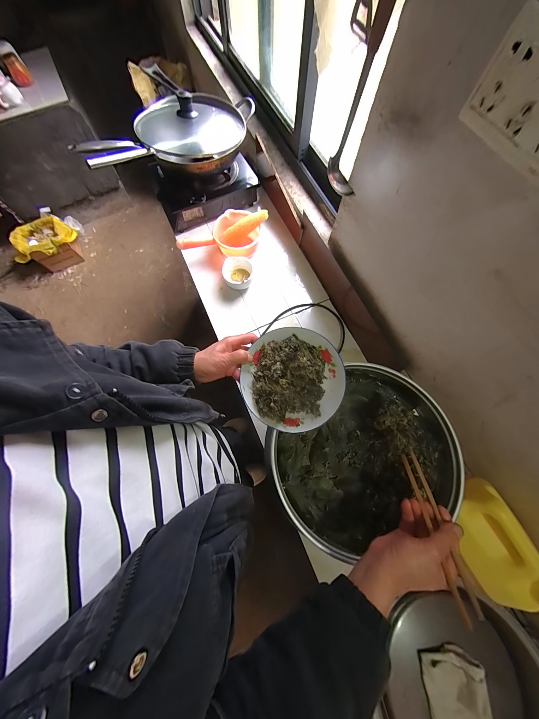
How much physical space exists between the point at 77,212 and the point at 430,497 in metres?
2.345

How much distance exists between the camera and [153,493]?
23.4 centimetres

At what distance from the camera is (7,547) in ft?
0.469

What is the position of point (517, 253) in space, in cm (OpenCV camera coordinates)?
(35.2, -14.9, 32.7)

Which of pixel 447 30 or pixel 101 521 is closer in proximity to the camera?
pixel 101 521

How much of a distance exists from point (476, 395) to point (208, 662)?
1.870ft

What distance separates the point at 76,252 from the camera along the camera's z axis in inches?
65.02

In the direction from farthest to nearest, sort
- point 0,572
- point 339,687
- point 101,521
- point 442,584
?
point 442,584
point 339,687
point 101,521
point 0,572

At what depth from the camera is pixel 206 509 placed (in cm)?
26.6

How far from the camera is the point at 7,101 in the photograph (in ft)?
3.474

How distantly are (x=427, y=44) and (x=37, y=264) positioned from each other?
2.149 m

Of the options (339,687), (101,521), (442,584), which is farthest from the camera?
(442,584)

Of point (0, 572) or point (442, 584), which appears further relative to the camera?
point (442, 584)

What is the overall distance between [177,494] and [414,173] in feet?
2.052

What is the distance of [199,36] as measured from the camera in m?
0.985

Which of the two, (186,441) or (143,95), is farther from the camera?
(143,95)

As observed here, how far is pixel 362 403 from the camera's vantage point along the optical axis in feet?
1.671

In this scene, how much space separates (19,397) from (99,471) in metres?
0.088

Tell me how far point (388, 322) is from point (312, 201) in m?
0.517

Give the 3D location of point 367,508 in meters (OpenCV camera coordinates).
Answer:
(0.185, 0.282, 0.439)

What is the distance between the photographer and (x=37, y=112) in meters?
1.138

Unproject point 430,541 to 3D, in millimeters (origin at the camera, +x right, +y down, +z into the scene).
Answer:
(211, 238, 303)

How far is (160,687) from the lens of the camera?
6.25 inches
